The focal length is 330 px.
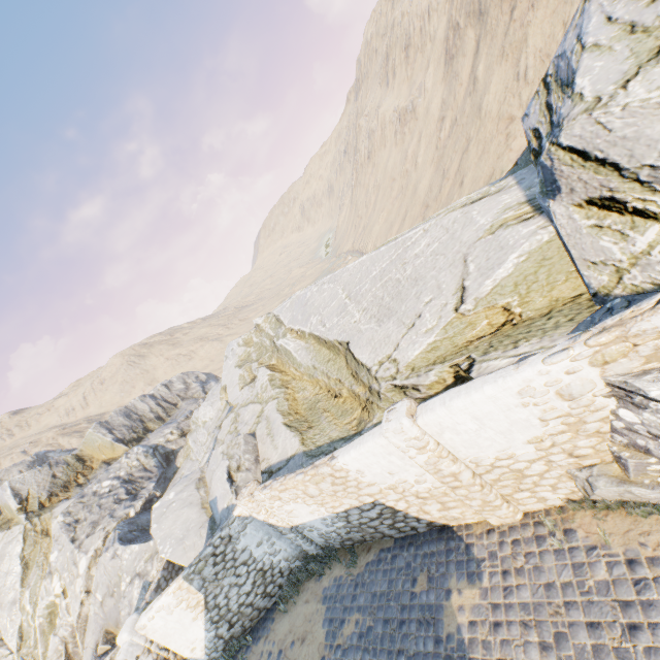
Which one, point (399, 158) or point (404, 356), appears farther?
point (399, 158)

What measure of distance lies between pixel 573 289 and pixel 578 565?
16.1ft

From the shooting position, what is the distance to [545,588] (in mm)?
5406

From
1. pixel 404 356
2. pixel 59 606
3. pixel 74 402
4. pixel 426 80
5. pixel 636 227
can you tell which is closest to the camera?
pixel 636 227

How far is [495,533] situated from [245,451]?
29.9ft

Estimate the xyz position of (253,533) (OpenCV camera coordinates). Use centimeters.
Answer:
(-242, 641, 1038)

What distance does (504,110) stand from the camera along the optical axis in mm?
29234

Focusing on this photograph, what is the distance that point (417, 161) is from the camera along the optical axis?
47.8 meters

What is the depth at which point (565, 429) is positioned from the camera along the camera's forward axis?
5043mm

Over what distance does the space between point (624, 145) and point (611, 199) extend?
0.78m

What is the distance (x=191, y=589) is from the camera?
409 inches

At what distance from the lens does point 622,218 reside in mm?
5160

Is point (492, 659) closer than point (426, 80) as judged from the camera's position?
Yes

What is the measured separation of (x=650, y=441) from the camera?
14.6 ft

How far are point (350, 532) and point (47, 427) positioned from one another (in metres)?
93.2

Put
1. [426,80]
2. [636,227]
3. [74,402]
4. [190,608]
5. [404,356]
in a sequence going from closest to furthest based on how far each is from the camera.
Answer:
[636,227]
[404,356]
[190,608]
[426,80]
[74,402]

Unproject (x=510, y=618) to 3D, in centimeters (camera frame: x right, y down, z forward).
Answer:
(302, 480, 550)

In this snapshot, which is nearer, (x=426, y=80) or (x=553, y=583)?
(x=553, y=583)

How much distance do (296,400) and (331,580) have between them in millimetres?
6069

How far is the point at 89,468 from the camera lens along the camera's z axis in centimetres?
2791

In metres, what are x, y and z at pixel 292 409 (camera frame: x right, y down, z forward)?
(-1.51, 3.20, 13.21)

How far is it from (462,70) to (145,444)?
5287 cm

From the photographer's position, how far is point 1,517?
2659 centimetres
